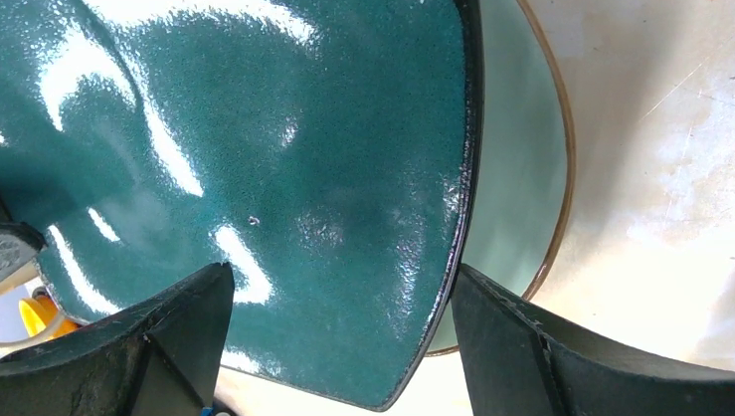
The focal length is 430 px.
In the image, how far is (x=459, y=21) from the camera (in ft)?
0.33

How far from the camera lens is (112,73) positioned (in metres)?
0.14

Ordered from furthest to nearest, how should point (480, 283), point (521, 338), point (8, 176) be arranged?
point (8, 176)
point (480, 283)
point (521, 338)

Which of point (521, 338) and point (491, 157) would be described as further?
point (491, 157)

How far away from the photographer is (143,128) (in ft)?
0.47

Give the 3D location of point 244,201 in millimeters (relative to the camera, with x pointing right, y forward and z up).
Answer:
(-43, 148, 2)

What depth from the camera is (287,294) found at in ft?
0.53

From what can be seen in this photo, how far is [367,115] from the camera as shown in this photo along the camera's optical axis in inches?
4.69

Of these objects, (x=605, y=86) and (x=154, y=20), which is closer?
(x=154, y=20)

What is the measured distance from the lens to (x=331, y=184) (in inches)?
5.28

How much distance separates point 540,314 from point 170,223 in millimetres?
133

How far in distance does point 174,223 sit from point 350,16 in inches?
4.09

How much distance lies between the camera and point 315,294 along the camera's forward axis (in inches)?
6.19

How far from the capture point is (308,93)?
121 millimetres

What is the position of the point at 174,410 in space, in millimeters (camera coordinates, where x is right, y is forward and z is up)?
(-45, 96, -47)

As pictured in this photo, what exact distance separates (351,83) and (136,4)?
0.07 meters

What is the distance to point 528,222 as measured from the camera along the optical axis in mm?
158

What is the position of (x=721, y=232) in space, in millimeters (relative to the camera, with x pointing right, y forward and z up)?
(113, 141, -8)

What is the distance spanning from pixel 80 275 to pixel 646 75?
23.3cm

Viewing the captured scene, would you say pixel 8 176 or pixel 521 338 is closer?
pixel 521 338

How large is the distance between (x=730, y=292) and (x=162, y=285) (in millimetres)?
211

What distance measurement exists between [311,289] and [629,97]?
0.406 feet

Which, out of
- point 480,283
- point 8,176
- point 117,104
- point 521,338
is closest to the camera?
point 521,338
